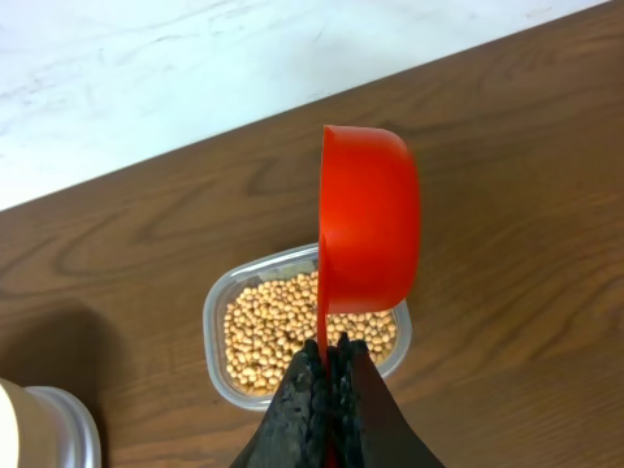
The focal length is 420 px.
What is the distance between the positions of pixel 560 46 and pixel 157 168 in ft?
1.642

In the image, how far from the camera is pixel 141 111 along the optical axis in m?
0.464

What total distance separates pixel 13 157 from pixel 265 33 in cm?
31.5

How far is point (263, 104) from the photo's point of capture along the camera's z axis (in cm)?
50.1

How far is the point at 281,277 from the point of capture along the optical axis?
14.58 inches

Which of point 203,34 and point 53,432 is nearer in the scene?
point 53,432

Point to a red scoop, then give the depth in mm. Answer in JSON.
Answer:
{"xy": [365, 221], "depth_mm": 92}

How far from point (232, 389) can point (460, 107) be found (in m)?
0.379

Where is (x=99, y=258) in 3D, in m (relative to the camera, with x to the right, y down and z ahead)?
(-0.241, 0.027, 0.480)

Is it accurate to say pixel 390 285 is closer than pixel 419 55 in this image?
Yes

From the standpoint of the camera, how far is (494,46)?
500 millimetres

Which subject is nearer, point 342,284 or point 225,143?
point 342,284

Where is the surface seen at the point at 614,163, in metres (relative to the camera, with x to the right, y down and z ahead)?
(0.300, -0.070, 0.409)

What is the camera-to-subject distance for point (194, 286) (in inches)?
17.40

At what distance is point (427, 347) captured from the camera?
37.1 cm

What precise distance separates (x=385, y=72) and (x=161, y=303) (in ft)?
1.211

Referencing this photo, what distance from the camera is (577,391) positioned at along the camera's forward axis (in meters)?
0.334

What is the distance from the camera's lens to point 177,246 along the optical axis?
0.467 meters
